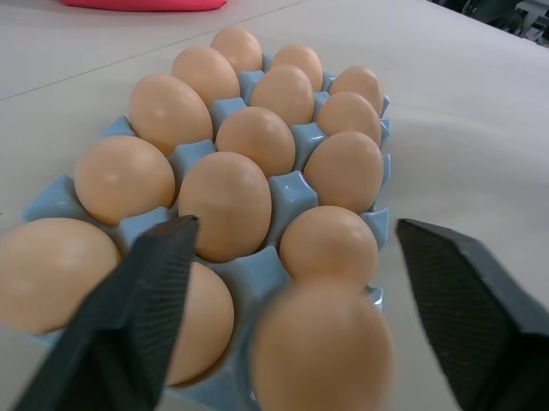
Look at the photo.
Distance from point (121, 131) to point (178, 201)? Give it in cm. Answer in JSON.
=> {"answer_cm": 5.4}
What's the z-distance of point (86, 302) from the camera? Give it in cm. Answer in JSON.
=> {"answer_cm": 6.3}
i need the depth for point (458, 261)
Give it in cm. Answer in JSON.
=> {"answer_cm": 7.1}
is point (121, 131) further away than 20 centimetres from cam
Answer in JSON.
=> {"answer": false}
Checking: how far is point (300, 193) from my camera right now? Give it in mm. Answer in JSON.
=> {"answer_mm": 147}
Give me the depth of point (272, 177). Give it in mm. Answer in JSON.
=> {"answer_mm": 151}
